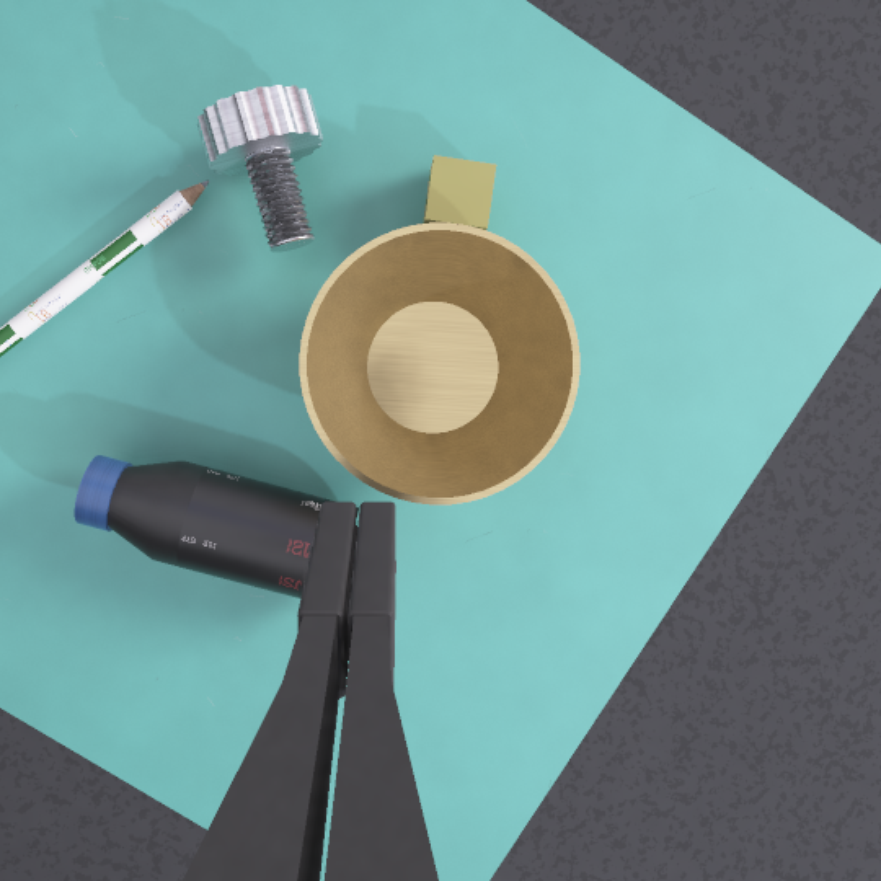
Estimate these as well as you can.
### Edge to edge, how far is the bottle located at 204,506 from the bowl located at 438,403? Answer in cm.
2.2 centimetres

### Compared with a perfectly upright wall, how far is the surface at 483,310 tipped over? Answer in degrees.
31°

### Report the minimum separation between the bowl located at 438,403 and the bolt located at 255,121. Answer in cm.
2.6 centimetres

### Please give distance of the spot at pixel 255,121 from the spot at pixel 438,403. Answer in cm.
13.8 centimetres

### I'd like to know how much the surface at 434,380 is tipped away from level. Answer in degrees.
0°

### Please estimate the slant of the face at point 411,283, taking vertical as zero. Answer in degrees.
29°

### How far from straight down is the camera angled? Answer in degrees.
6°

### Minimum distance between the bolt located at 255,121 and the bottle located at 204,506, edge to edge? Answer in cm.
9.4 centimetres

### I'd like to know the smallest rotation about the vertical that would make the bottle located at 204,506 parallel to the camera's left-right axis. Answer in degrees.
16°

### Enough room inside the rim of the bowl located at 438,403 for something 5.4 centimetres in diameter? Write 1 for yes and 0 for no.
1

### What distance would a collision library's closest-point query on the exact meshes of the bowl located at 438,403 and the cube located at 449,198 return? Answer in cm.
1.4 centimetres

